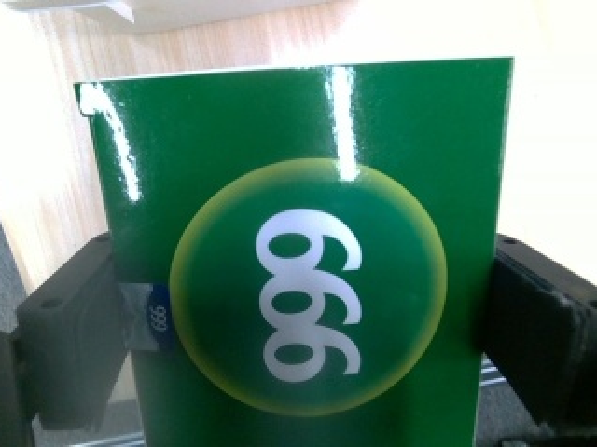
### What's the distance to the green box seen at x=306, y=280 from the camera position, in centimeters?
7.6 cm

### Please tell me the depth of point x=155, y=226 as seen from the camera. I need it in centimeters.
7.4 cm

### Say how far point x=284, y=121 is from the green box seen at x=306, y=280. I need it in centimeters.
2.9 cm

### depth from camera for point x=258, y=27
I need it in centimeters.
22.9 cm

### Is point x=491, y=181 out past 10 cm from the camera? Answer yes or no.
No

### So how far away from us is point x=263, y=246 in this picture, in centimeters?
7.5 cm

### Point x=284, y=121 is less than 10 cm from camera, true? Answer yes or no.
Yes

